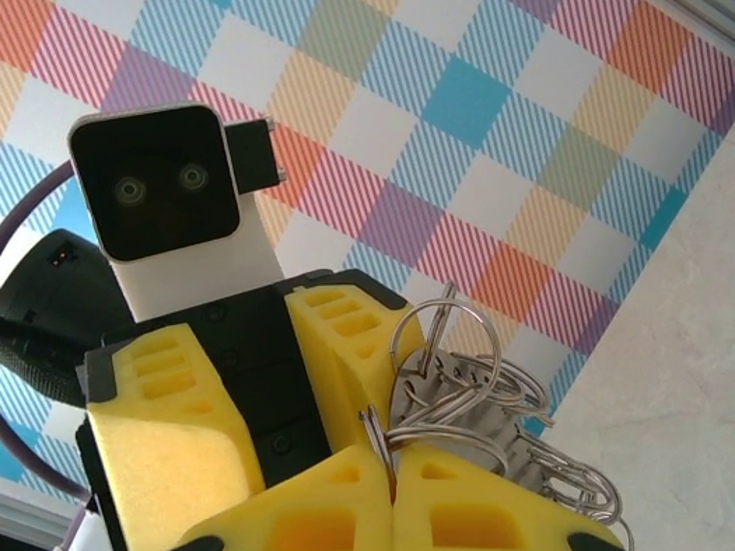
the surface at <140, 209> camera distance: 6.5 in.
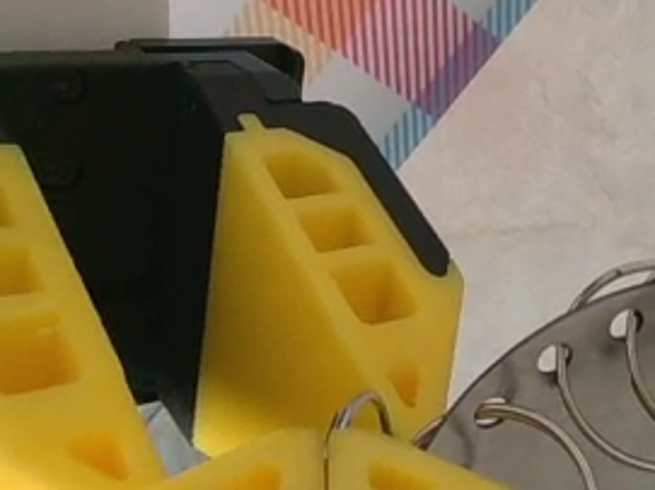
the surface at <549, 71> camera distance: 26.1 in.
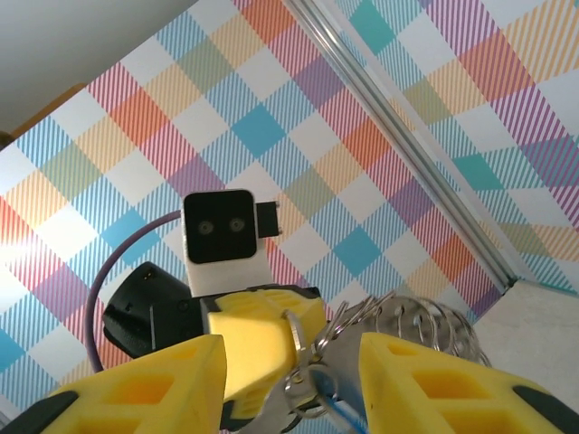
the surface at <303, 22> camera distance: 30.5 in.
